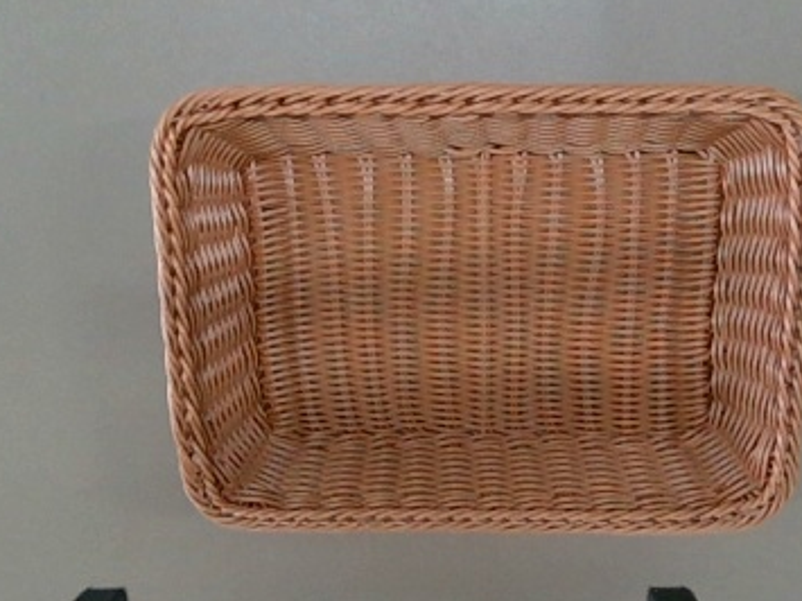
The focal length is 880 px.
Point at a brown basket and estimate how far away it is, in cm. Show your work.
Position in the image: (482, 100)
Edge pixels: (485, 86), (485, 527)
Size in the image = 527 - 86 = 441 px
Actual size: about 23.6 cm
Depth = focal length * actual size / size in the image = 880 * 23.6 / 441 = 47.1 cm
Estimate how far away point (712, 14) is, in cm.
48.5
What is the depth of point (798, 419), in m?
0.468
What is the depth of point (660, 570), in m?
0.555
